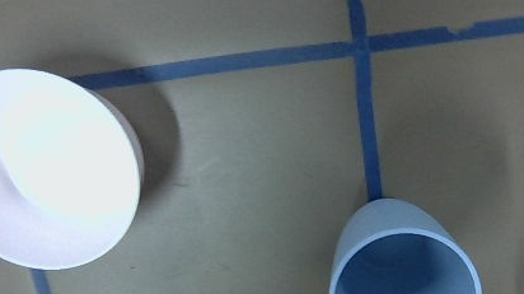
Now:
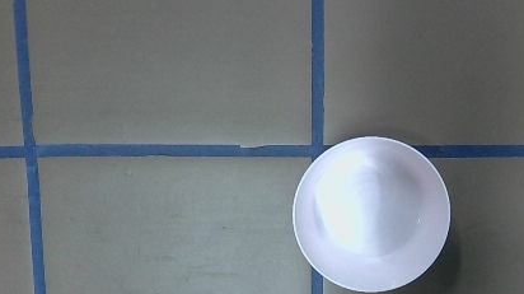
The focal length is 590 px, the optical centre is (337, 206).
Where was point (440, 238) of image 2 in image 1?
[131, 192]
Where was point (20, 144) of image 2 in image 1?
out of view
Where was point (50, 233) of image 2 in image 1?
out of view
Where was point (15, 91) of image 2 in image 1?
out of view
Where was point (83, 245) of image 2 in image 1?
out of view
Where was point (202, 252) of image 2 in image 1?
out of view
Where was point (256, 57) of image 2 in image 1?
out of view
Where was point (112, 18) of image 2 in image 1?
out of view
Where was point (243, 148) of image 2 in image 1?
out of view
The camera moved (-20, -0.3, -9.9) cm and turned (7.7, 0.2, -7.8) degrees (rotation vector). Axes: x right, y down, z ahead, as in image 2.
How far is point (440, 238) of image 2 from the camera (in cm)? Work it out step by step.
Same point in image 1: (131, 192)
Lens distortion: small
With the camera's turn undone = (131, 192) rotated by (-7.7, -0.2, 7.8) degrees = (127, 243)
Disparity in x = 127 - 440 = -313 px
Pixels from centre = 127 - 337 = -210 px
Depth = (focal length × move right - pixels from centre × move ahead) / disparity = (590 × (-20) - (-210) × (-9.9)) / (-313) = (-11800 - 2079) / (-313) = -13879 / (-313) = 44.3 cm
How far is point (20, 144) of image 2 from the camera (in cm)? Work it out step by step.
Same point in image 1: out of view, so can't triangulate
Depth ≈ 49.0 cm
